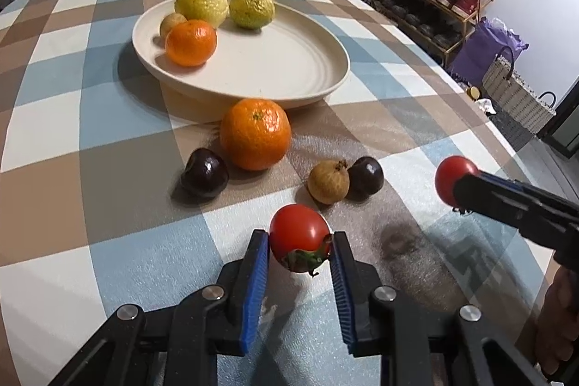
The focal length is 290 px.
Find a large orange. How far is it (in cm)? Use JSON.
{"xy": [256, 140], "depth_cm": 14.9}
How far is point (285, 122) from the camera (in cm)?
16.1
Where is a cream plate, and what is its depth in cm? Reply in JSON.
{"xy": [288, 60], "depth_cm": 26.3}
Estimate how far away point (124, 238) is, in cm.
12.1
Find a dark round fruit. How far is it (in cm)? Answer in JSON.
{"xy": [367, 177], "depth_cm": 17.6}
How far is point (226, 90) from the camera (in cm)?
20.6
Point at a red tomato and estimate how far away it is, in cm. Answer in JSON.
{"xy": [300, 237], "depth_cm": 11.4}
